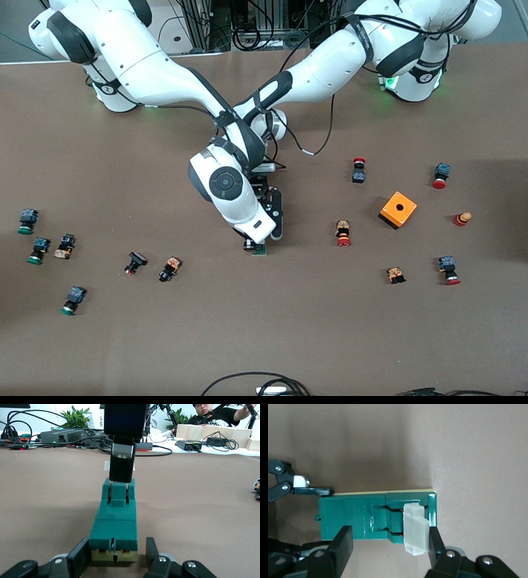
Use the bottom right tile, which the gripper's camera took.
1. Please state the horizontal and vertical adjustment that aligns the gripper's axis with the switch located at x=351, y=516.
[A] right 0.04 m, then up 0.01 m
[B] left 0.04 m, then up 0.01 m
[B] left 0.04 m, then up 0.01 m
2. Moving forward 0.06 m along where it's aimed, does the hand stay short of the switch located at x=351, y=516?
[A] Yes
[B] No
[B] No
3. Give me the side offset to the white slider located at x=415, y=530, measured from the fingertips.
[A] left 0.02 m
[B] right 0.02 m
[B] right 0.02 m
